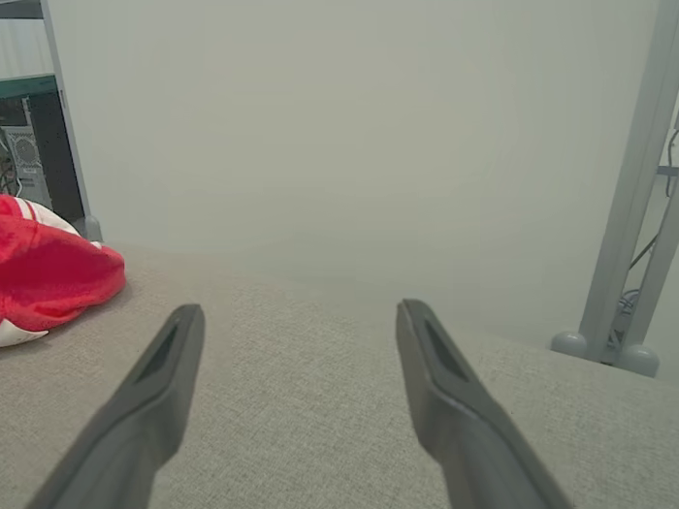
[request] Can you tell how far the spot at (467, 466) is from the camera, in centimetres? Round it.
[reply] 7
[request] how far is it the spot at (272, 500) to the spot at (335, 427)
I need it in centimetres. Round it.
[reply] 6
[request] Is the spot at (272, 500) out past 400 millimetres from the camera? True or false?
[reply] False.
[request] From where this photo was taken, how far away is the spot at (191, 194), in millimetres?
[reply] 846
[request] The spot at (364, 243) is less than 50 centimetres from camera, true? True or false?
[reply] False.
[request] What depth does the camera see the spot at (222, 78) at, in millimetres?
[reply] 729
